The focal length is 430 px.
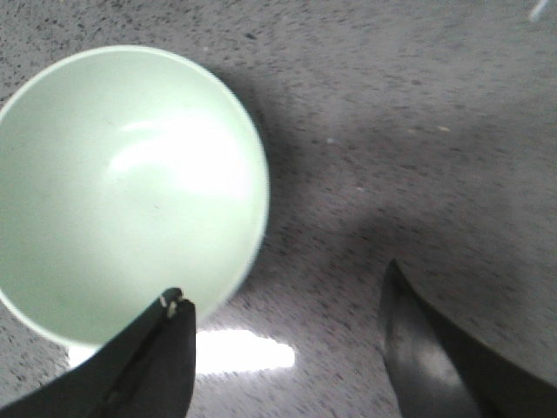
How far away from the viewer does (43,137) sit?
0.717 feet

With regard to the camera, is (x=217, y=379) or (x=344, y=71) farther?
(x=344, y=71)

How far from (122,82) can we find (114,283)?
0.346 feet

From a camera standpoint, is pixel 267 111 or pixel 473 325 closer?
pixel 473 325

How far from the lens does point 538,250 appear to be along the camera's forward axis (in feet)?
0.738

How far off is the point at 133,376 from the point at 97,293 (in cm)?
16.0

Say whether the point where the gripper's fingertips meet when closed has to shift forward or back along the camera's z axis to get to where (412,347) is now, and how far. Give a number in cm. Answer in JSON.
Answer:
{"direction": "back", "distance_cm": 2.7}

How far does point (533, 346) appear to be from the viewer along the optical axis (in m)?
0.218

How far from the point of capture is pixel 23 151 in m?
0.213

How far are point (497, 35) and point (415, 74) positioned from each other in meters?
0.051

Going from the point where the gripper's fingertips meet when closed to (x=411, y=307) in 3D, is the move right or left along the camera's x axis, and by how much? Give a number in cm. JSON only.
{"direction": "right", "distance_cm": 2.7}

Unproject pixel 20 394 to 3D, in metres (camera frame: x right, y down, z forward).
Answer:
(-0.139, 0.106, 0.235)

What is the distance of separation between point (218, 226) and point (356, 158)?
86mm

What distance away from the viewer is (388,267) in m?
0.222

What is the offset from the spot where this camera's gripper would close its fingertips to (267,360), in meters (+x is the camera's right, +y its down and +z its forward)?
(-0.007, 0.053, 0.110)

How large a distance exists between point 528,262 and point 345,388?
4.54 inches

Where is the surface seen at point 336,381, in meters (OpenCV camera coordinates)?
(0.031, 0.094, 0.222)

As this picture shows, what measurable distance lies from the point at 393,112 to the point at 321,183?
57 mm

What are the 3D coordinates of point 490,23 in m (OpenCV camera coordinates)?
(0.123, -0.100, 0.247)

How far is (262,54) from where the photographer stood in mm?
254

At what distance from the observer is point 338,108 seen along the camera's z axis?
9.65 inches

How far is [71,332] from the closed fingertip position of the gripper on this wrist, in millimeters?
117

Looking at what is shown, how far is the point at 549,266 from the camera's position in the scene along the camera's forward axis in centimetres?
22.3

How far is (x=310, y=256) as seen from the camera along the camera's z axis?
0.766 ft
